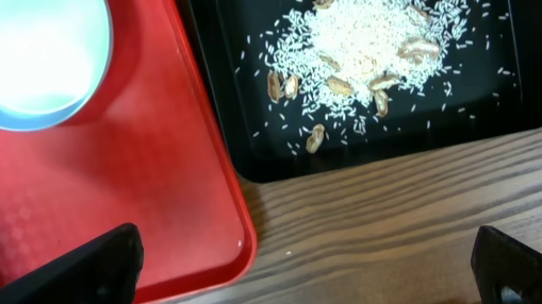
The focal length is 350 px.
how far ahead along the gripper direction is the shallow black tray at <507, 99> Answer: 21.1 cm
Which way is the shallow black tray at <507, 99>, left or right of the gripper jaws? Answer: Right
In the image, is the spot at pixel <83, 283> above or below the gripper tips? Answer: Below
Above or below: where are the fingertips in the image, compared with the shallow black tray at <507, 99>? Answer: Below
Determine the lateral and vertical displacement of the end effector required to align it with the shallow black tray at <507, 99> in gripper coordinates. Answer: 17.6 cm to the right; 4.2 cm down
